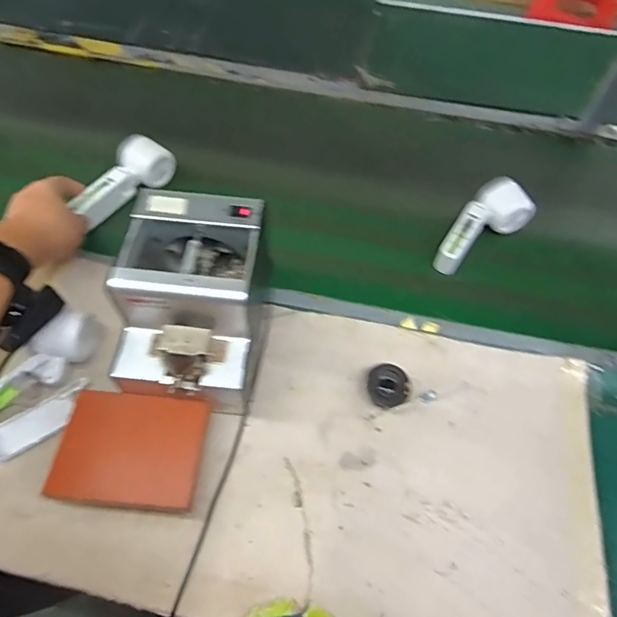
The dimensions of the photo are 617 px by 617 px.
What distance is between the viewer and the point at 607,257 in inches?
25.58

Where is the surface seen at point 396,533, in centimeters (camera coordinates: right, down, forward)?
(8.5, 21.6, 45.8)

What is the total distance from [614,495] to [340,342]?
0.326m

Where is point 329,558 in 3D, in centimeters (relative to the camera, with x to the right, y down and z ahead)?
(2.0, 23.0, 44.1)

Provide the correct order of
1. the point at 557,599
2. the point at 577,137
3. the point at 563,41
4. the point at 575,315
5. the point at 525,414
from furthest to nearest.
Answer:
the point at 563,41
the point at 577,137
the point at 575,315
the point at 525,414
the point at 557,599

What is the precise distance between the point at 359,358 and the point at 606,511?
0.973 ft

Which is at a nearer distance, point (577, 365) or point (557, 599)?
point (557, 599)

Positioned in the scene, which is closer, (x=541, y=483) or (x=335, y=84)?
(x=541, y=483)

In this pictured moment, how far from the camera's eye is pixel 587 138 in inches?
33.23

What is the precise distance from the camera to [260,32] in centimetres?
102.5

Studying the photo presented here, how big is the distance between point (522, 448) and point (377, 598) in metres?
0.207

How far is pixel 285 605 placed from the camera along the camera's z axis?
41.4cm

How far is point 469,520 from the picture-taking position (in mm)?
470

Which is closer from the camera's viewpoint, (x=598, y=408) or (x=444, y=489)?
(x=444, y=489)

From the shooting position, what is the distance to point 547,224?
0.703m

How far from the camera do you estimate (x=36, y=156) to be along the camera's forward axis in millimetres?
801

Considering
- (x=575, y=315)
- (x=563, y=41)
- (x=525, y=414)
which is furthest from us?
(x=563, y=41)

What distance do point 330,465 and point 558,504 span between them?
22.6cm

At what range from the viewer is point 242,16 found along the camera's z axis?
100.4 cm

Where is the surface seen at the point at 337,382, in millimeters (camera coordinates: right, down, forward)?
(32, 82, 531)

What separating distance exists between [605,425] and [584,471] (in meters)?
0.072

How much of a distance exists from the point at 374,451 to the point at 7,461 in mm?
368

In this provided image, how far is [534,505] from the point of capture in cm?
47.1
